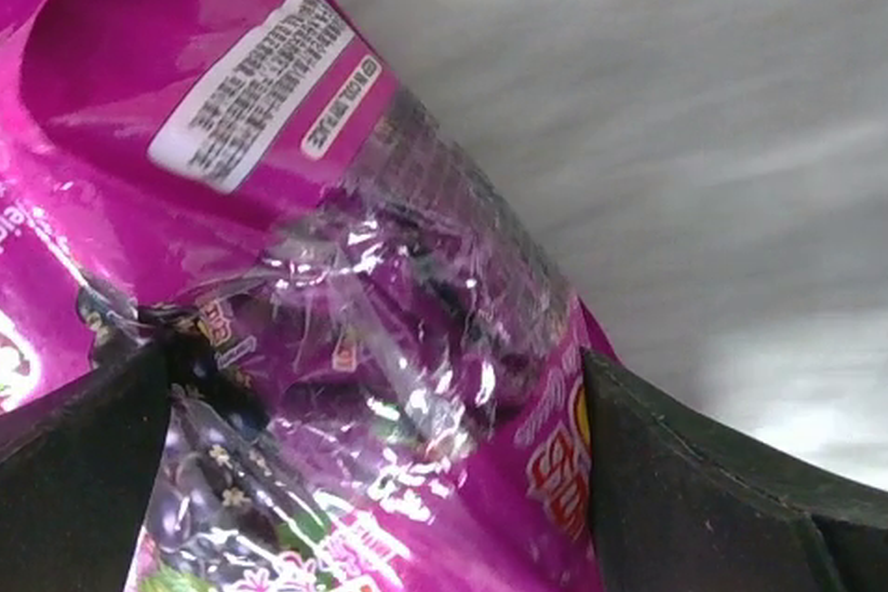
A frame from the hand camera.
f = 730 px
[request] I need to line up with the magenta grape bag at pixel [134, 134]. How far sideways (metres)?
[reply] left 0.035 metres
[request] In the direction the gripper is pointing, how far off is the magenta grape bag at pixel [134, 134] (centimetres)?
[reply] ~0.8 centimetres
